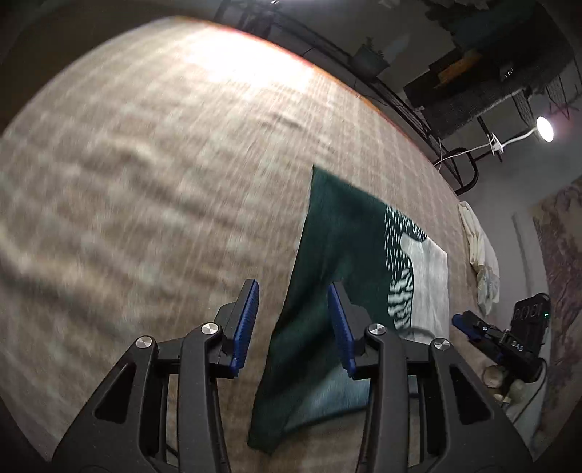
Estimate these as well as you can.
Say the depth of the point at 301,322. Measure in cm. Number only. 14.6
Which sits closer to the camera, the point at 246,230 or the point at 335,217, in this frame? point at 246,230
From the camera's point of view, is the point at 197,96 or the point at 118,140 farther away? point at 197,96
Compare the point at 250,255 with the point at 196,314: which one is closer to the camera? point at 196,314
